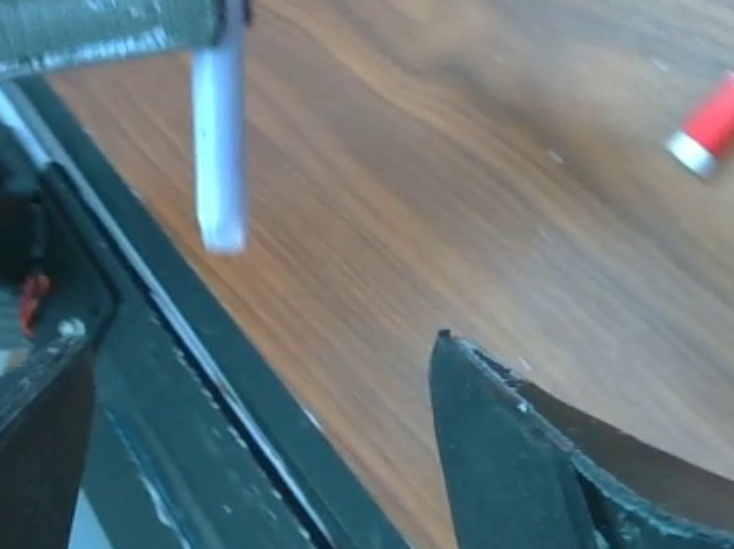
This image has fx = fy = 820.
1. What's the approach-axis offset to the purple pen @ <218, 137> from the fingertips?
5 centimetres.
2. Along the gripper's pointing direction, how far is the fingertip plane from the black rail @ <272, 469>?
9 centimetres.
